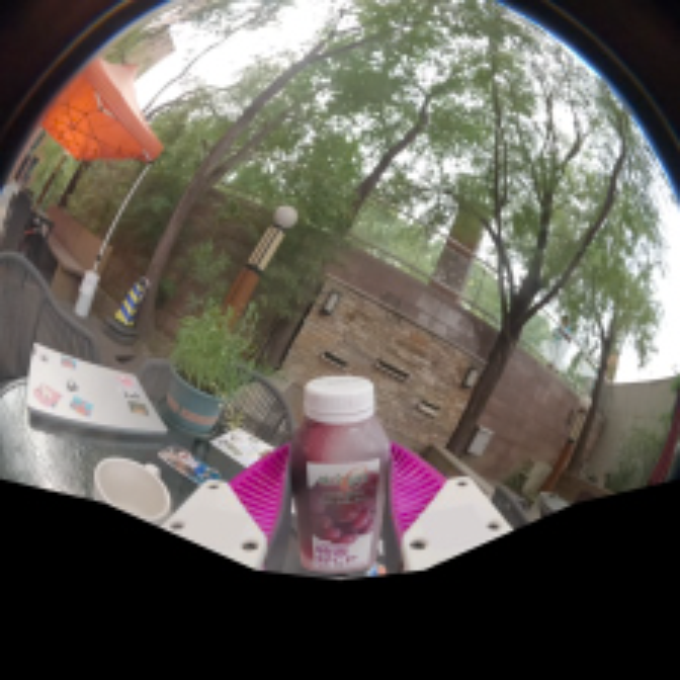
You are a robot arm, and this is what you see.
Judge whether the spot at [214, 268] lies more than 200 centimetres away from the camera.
Yes.

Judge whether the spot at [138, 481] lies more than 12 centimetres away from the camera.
Yes.

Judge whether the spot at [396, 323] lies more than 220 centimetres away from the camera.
Yes.

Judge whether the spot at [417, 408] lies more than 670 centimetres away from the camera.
No.

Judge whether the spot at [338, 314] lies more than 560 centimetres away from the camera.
No.

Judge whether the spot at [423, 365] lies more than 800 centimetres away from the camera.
No.

